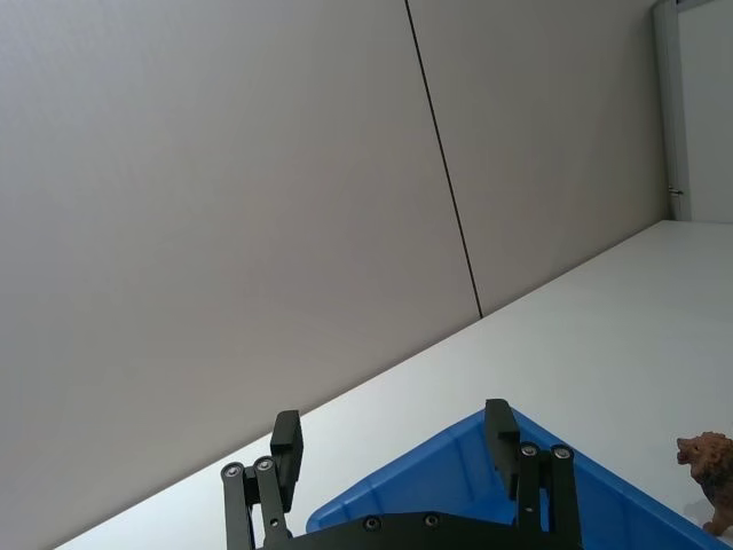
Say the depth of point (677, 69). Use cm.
68.4cm
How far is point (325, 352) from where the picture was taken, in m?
0.560m
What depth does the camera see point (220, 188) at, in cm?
47.9cm
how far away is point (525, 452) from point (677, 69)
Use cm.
76.8cm
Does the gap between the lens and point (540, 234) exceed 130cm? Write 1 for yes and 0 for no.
0
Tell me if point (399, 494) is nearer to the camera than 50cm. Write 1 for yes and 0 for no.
1
